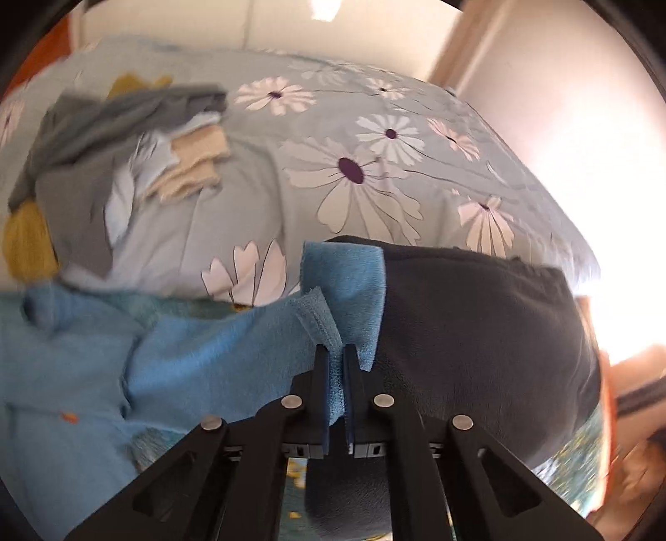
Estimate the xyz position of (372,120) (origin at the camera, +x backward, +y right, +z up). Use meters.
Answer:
(-0.456, 0.085, 0.346)

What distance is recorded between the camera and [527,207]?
0.413 metres

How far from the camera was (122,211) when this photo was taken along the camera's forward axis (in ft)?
0.689

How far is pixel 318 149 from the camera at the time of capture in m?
0.336

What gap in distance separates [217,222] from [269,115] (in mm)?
300

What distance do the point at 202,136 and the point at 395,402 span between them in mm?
401

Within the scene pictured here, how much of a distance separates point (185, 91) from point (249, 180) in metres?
0.230

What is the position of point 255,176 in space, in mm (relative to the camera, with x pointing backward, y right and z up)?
(-287, -94, 134)

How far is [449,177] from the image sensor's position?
40.5 cm

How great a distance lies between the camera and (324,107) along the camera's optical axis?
45.3cm

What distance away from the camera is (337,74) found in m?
0.588

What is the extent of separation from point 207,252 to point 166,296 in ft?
0.240

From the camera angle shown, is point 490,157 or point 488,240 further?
point 490,157

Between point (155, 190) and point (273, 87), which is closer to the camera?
point (155, 190)

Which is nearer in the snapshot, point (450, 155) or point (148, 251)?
point (148, 251)

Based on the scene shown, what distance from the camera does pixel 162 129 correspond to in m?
0.269

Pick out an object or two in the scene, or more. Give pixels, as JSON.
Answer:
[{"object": "dark garment", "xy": [478, 325]}]

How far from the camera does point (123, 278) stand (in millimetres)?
228
